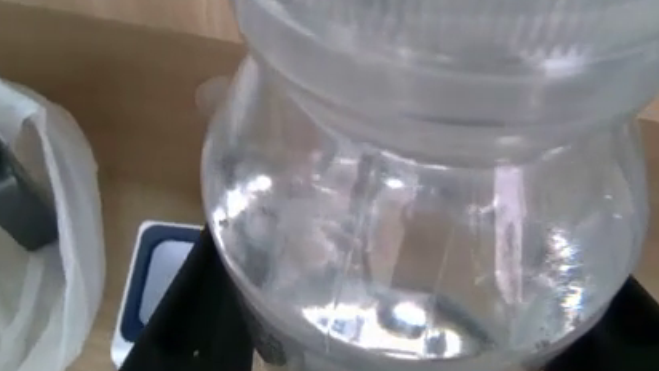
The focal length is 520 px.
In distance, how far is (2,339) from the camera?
41.1 cm

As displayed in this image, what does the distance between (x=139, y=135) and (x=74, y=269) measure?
0.567 feet

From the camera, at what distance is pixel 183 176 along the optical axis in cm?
49.2

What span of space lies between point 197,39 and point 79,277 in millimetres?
297

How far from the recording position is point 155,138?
0.512m

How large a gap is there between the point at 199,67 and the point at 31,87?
16.4cm

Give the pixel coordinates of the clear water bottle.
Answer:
(421, 251)

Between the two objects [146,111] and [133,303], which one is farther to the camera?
[146,111]

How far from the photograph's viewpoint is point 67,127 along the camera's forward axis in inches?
17.71

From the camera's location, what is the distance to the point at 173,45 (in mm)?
566

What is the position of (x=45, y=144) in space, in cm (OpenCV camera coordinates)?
(-22.5, -3.2, 41.9)

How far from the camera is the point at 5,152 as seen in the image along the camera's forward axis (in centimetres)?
41.2

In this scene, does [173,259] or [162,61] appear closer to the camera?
[173,259]

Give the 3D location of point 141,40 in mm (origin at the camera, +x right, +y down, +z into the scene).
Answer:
(-199, -153, 566)

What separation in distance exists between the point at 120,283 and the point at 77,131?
5.46 inches

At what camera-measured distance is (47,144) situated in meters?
0.419

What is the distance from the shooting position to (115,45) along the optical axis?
0.560m

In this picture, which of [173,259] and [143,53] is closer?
[173,259]
